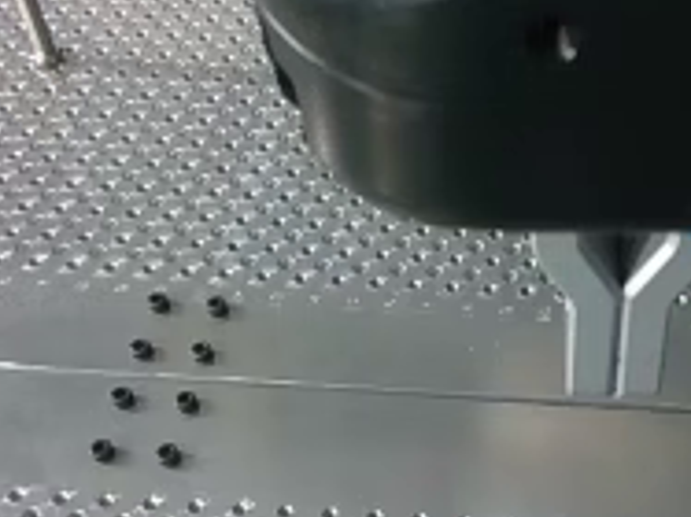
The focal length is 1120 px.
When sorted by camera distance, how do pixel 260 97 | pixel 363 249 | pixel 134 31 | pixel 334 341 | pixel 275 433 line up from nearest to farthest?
pixel 275 433
pixel 334 341
pixel 363 249
pixel 260 97
pixel 134 31

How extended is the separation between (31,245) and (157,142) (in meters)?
0.097

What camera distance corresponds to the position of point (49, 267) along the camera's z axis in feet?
2.051

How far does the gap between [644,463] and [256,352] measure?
0.199 metres

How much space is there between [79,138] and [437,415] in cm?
29.3

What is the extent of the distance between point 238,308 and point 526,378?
154 millimetres

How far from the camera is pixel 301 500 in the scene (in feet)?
1.672

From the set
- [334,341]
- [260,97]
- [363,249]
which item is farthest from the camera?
[260,97]

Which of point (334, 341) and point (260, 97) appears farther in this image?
point (260, 97)

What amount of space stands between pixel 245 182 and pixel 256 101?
0.072 m

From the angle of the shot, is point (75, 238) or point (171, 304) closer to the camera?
point (171, 304)

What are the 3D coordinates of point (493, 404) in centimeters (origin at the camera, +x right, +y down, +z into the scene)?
(7.0, 7.0, 53.4)

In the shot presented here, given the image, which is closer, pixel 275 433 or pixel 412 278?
pixel 275 433

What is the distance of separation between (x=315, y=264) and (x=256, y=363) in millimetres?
71

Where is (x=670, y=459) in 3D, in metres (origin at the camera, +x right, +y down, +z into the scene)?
(0.149, 0.093, 0.501)

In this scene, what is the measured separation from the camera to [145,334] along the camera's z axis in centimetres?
58.7

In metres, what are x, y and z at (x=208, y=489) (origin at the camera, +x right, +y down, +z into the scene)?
(-0.061, 0.104, 0.519)

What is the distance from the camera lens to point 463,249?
1.989 feet

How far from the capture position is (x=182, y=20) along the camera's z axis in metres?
0.769

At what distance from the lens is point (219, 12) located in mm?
773

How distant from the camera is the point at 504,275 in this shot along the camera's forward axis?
0.591 meters

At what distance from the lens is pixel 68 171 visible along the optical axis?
677 mm

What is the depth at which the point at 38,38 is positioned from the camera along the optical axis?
734 mm
